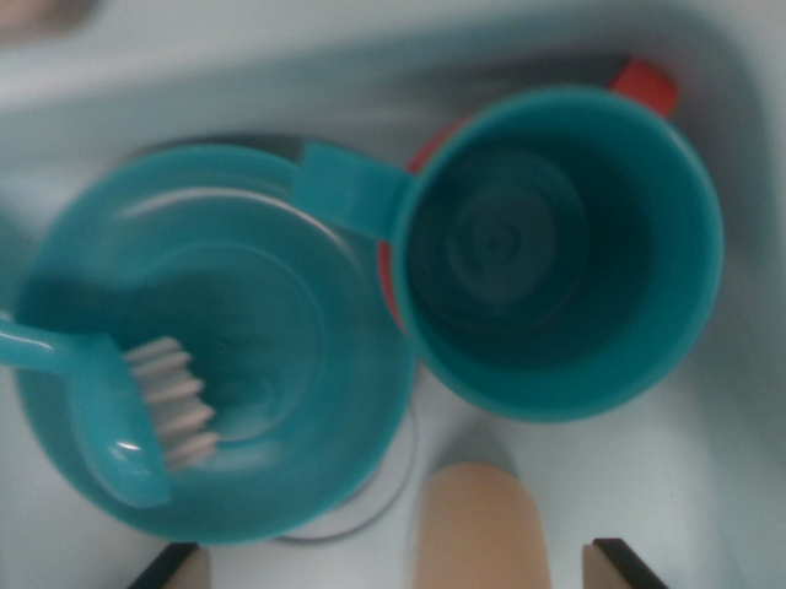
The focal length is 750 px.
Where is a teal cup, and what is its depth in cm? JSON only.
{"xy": [555, 238], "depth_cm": 16.9}
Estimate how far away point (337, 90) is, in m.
0.163
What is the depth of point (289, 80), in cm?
14.9
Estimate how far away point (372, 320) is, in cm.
18.2
